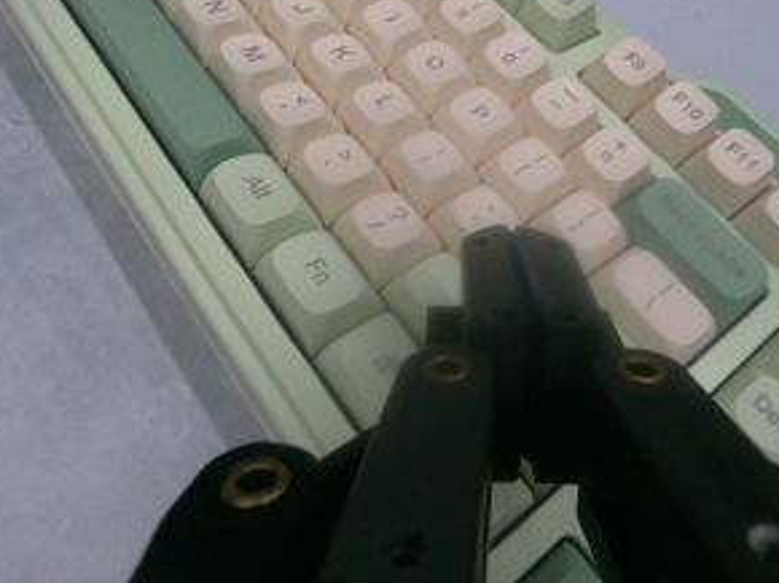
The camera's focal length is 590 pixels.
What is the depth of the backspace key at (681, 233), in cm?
13.2
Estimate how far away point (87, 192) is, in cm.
14.4
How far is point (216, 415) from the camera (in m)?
0.124
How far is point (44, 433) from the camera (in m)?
0.116
